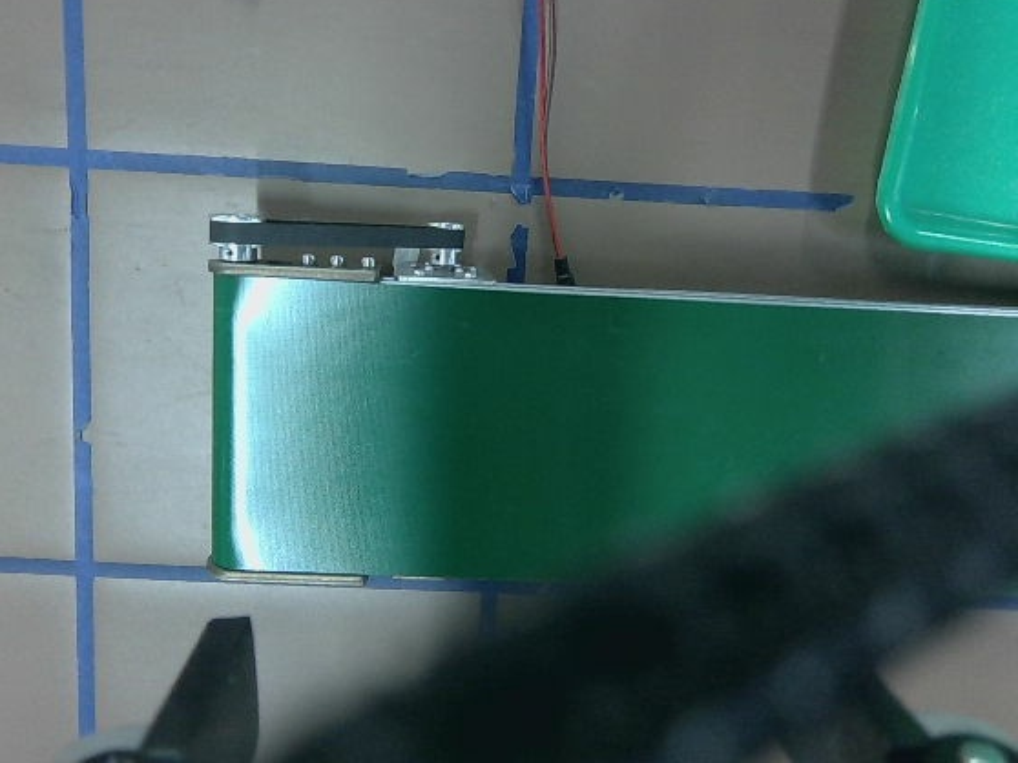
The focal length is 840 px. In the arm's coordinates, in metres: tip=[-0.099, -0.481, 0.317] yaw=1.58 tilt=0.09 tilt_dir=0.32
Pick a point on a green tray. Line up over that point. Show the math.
Green tray: at (947, 198)
Where the gripper would land: (450, 347)
Error right in the picture ≈ 0.283 m
Error up in the picture ≈ 0.065 m
Picture right, in the arm's axes = (cos(yaw), sin(yaw)) = (cos(1.58), sin(1.58)) = (-0.009, 1.000)
Picture up, in the arm's axes = (-sin(yaw), cos(yaw)) = (-1.000, -0.009)
Move = error right × picture right + error up × picture up = 0.283 × (-0.009, 1.000) + 0.065 × (-1.000, -0.009) = (-0.068, 0.282) m
Goal = tip + move = (-0.099, -0.481) + (-0.068, 0.282) = (-0.167, -0.199) m
Distance to move = √((-0.068)² + 0.282²) = 0.290 m
Lined up already (within 0.02 m)? 0.290 ≥ 0.02, so no
